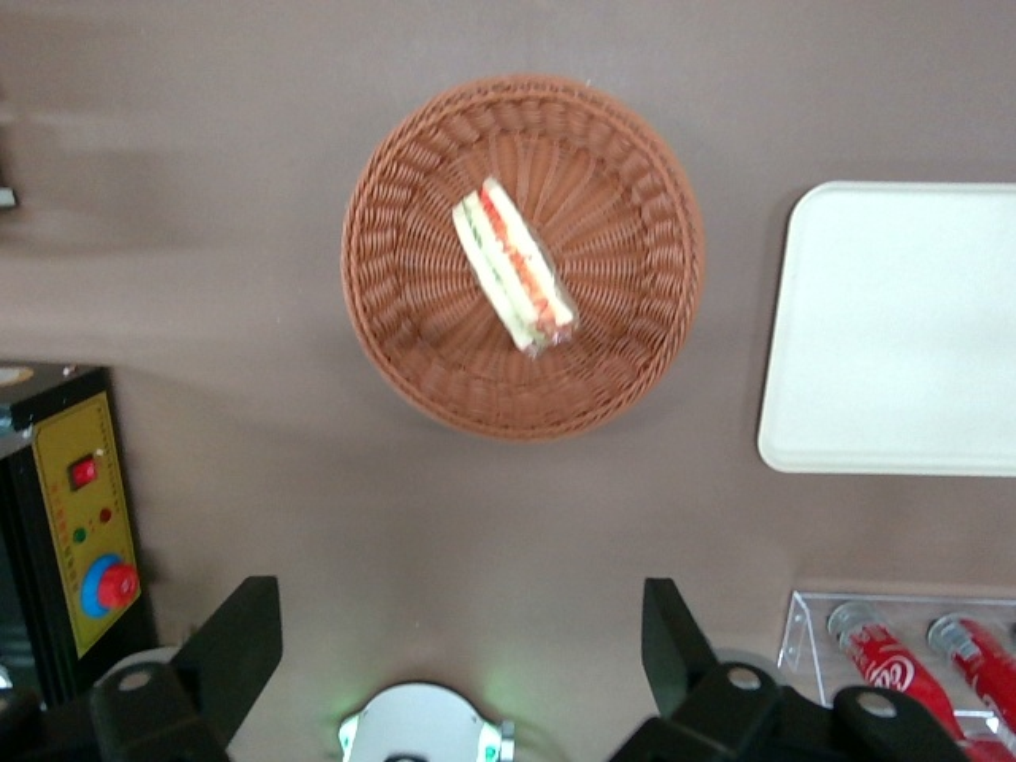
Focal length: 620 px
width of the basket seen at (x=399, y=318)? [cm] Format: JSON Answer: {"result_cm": 28.9}
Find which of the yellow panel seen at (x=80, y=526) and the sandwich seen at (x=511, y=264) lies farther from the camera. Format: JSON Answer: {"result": "yellow panel"}
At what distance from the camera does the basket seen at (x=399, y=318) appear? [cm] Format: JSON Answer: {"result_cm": 54.6}
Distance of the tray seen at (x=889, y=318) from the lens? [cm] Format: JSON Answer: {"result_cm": 55.2}
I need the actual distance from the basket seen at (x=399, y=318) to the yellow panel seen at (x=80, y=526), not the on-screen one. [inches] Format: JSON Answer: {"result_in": 13.6}
